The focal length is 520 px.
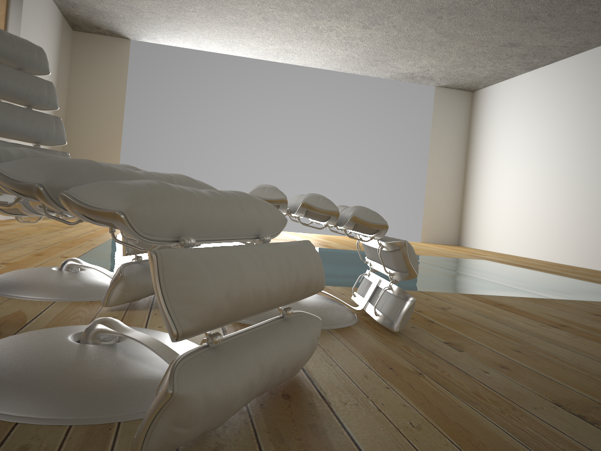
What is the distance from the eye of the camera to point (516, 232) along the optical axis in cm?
688

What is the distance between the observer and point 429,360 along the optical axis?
1386 millimetres

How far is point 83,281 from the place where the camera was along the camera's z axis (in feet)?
5.92

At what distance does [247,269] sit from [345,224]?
0.85 metres

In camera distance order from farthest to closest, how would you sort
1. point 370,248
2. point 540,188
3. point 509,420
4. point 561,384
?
1. point 540,188
2. point 370,248
3. point 561,384
4. point 509,420

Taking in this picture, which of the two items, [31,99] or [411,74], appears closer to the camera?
[31,99]

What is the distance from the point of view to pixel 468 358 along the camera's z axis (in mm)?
1442

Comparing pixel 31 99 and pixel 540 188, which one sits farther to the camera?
pixel 540 188

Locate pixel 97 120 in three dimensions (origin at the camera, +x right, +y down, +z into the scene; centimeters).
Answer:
(-276, -121, 705)

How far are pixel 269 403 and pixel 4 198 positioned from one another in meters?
1.21

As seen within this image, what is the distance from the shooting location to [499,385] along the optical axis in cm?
122

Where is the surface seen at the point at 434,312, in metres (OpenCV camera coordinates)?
(0.54, 0.42, 2.12)

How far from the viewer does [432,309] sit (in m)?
2.18

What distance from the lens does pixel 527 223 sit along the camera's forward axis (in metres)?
6.68

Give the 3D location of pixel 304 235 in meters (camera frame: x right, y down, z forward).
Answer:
(0.05, 0.35, 7.00)

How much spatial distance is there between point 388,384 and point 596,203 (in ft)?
17.6

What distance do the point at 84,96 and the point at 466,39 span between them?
4.94m

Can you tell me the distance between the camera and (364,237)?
77.4 inches

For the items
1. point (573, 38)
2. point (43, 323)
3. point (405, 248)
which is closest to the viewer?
point (43, 323)

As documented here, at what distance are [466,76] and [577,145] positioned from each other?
2.03 m

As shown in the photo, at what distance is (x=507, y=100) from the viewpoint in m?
7.35

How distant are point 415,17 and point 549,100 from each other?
7.47ft

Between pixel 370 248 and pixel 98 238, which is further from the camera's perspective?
pixel 98 238
